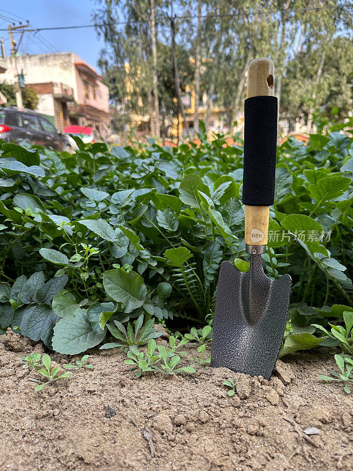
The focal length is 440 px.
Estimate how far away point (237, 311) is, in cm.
46.2
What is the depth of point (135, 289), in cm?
47.3
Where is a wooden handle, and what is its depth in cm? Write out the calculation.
Position in the image: (259, 89)
Edge pixels: (255, 244), (262, 57)
Span in pixels = sqrt((262 - 255)**2 + (244 - 57)**2) = 187 px
Real span ~ 17.8 cm
Distance from the camera = focal length * real span / span in pixels = 440 * 17.8 / 187 = 41.9 cm
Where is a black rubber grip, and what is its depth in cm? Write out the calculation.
Position in the image: (260, 151)
Edge pixels: (257, 205), (262, 96)
Span in pixels = sqrt((262 - 257)**2 + (205 - 96)**2) = 109 px
Real span ~ 10.3 cm
Distance from the camera = focal length * real span / span in pixels = 440 * 10.3 / 109 = 41.6 cm
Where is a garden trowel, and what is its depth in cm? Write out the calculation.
Position in the image: (253, 288)
Edge pixels: (246, 373), (262, 57)
Span in pixels = sqrt((262 - 246)**2 + (373 - 57)**2) = 316 px
Real span ~ 31.4 cm
Distance from the camera = focal length * real span / span in pixels = 440 * 31.4 / 316 = 43.7 cm
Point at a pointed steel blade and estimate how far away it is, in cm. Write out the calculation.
Position in the image: (249, 319)
Edge pixels: (245, 372), (255, 255)
Span in pixels = sqrt((255 - 245)**2 + (372 - 255)**2) = 117 px
Real span ~ 12.1 cm
Distance from the camera = focal length * real span / span in pixels = 440 * 12.1 / 117 = 45.5 cm
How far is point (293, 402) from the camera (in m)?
0.378
